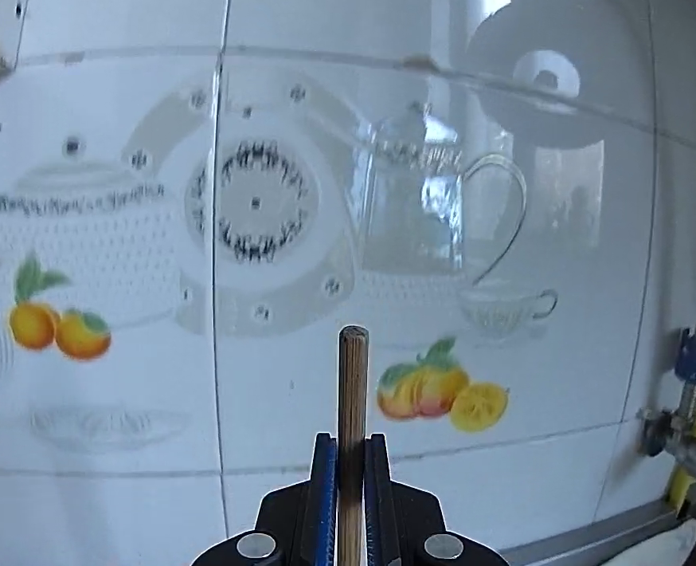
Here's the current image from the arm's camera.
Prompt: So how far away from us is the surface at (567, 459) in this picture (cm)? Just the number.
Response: 36.1

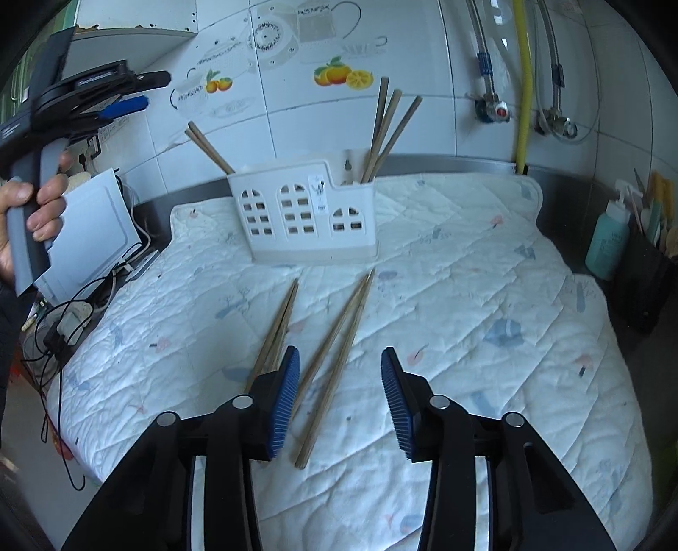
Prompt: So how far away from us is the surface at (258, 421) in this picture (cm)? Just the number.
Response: 7.1

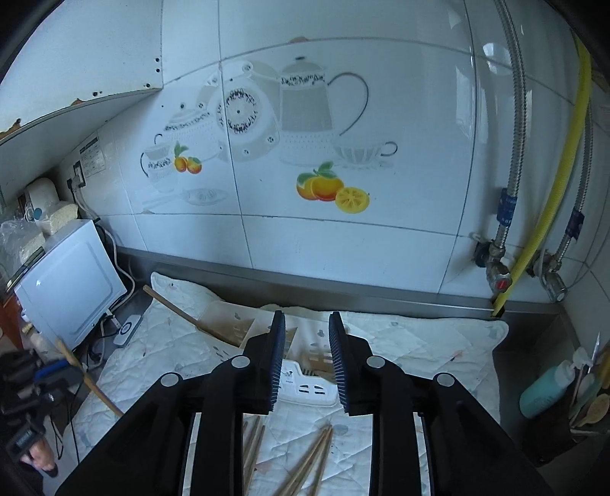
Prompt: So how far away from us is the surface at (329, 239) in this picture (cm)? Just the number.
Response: 35.0

